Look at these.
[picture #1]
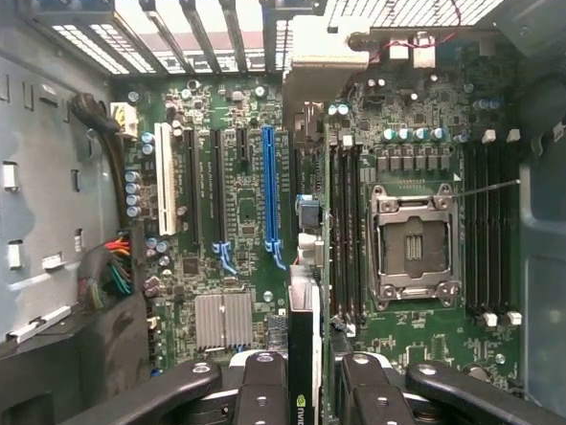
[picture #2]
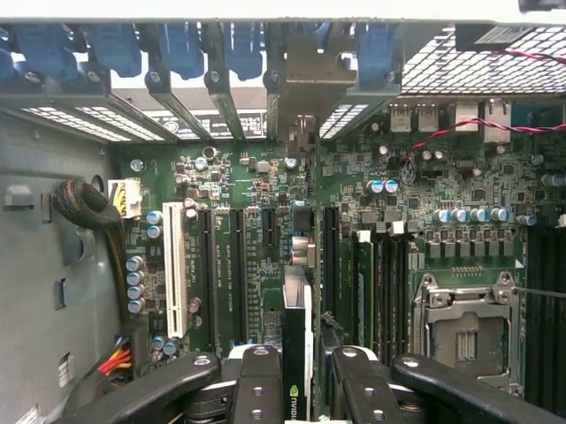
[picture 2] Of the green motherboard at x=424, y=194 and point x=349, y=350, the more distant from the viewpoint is the green motherboard at x=424, y=194.
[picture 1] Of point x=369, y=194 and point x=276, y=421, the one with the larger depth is point x=369, y=194.
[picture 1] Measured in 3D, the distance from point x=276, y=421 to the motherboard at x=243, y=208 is 23.6 cm.
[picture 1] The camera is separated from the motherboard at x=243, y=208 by 30.5 cm.
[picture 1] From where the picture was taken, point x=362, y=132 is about 30.4 cm away.
